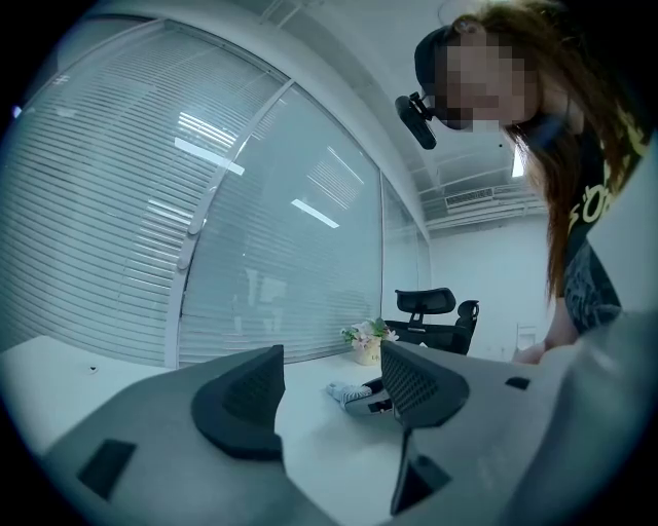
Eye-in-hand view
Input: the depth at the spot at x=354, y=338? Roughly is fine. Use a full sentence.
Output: The distance from the camera to the spot at x=354, y=338 comes out to 59 centimeters.
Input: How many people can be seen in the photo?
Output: One person can be seen.
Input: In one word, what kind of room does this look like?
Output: Office
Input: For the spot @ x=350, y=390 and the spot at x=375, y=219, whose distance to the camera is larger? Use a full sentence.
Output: Between the spot @ x=350, y=390 and the spot at x=375, y=219, the object deeper in the scene is the spot at x=375, y=219.
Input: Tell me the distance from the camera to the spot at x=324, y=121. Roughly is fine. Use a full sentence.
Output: The distance from the camera to the spot at x=324, y=121 comes out to 84 centimeters.
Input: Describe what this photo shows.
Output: A gripper with dark, textured jaws reaches over a white table, where a striped, cloth-like item and some flowers in a light pot can be seen. A person with long hair and a dark cap leans in at the right, and a black office chair stands behind the table. Glass partitions with blinds run along the left under a white ceiling with lights.
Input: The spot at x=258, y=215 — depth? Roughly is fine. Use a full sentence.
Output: The distance from the camera to the spot at x=258, y=215 is 50 centimeters.
